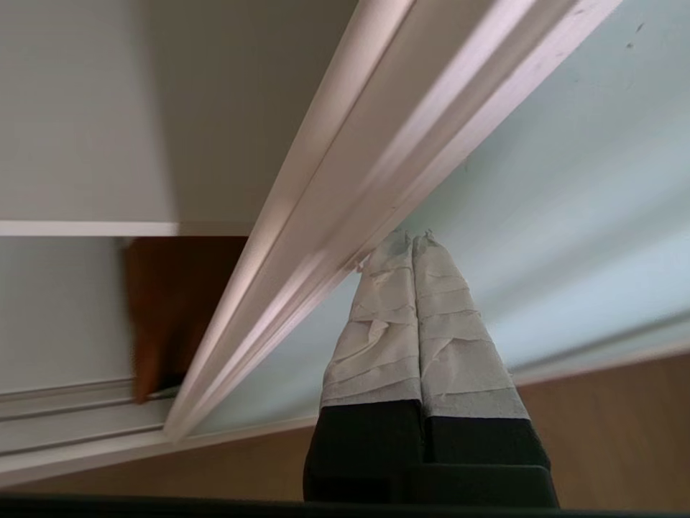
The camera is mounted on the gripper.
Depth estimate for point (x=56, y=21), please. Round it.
The depth is 31 cm.
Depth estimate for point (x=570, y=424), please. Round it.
The depth is 101 cm.
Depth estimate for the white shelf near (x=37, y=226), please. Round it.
The depth is 26 cm.
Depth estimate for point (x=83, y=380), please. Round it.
The depth is 64 cm.
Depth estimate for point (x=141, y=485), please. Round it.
The depth is 67 cm.
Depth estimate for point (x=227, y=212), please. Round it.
The depth is 30 cm.
